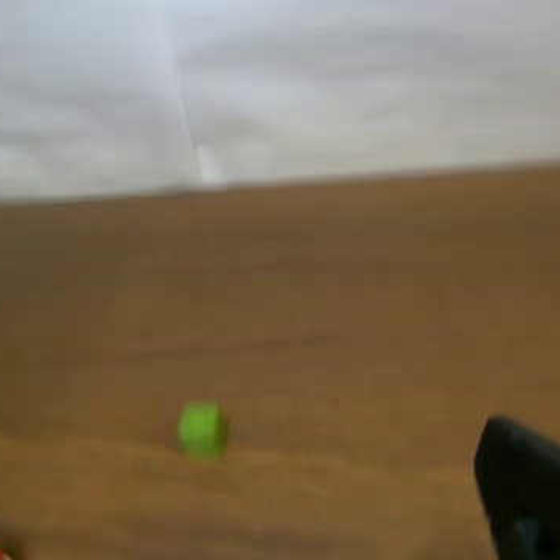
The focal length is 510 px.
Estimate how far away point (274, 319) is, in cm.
47.2
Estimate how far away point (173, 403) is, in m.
0.418
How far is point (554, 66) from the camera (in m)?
0.509
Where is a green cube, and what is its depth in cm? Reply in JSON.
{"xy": [199, 428], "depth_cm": 36.4}
